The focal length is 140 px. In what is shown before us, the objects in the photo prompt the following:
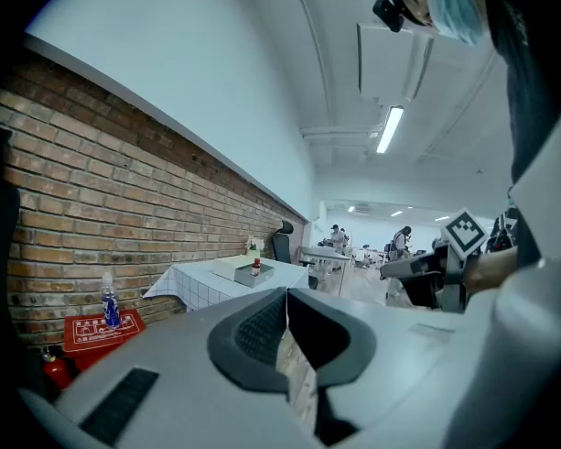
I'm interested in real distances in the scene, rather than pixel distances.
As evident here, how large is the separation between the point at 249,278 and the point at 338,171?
3777mm

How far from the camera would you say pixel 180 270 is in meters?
0.613

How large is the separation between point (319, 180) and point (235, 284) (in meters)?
3.648

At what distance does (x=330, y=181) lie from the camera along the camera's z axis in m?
3.548

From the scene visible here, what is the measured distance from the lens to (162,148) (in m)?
0.521

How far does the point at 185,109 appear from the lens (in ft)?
1.503

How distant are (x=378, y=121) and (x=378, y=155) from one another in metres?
1.299

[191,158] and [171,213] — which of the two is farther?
[191,158]

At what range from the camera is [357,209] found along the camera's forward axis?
15.972 feet

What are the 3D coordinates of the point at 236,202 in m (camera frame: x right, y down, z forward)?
(-0.375, -0.183, 1.137)

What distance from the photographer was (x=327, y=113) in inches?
76.17

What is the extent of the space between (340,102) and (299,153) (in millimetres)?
1129

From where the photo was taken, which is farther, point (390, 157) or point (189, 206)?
point (390, 157)

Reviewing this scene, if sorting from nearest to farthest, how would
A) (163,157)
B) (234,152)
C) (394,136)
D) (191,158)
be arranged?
(163,157)
(191,158)
(234,152)
(394,136)

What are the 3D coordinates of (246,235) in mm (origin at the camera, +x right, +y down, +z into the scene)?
(-329, 103, 1318)

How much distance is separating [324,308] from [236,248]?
3.954ft

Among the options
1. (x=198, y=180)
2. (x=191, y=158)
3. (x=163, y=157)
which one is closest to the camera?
(x=163, y=157)

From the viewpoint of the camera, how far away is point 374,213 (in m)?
4.694

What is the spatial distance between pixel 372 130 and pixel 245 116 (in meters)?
2.100

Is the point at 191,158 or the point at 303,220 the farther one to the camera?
the point at 303,220

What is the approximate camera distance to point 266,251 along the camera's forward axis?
5.746 feet

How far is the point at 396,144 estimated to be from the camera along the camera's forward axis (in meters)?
2.213

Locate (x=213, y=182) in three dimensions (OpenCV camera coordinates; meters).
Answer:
(-0.466, -0.289, 0.884)
